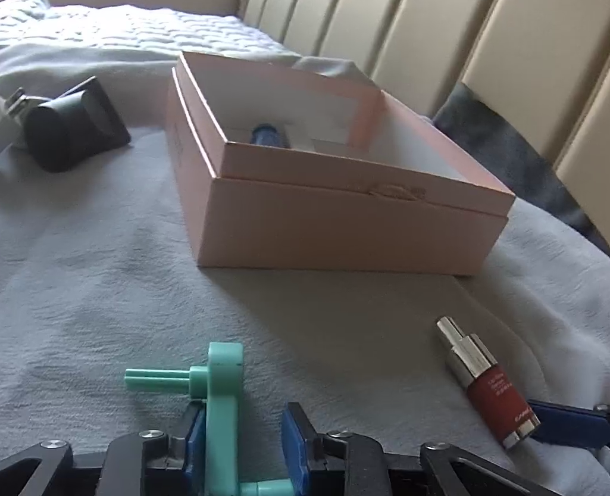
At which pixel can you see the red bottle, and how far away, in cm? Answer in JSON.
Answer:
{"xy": [494, 387], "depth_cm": 18.9}

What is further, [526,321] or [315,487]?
[526,321]

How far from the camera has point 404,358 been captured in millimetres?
209

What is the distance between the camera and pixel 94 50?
0.43m

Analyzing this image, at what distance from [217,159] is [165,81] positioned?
233mm

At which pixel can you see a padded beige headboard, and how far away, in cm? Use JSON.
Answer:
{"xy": [568, 65], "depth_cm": 39.1}

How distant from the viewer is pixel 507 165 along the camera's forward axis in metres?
0.46

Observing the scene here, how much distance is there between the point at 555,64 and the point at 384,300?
371 mm

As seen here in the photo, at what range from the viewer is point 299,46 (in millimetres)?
908

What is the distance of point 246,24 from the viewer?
118.9 centimetres

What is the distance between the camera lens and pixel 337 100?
405mm

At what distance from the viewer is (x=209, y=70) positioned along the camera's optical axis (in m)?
0.34

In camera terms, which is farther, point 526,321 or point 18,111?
point 526,321

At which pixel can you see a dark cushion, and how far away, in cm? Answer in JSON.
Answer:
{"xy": [497, 137], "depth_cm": 47.6}

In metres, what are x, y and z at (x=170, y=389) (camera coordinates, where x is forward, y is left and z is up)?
(0.142, 0.046, -0.048)

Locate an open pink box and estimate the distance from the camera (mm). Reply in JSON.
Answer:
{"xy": [336, 226], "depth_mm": 233}

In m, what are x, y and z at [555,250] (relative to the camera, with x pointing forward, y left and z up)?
(0.354, -0.224, 0.005)

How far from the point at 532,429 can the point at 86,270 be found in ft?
0.73

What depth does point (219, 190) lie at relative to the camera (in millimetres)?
198

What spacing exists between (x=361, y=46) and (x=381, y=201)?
58.8 centimetres

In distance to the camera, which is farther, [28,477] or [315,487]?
[315,487]
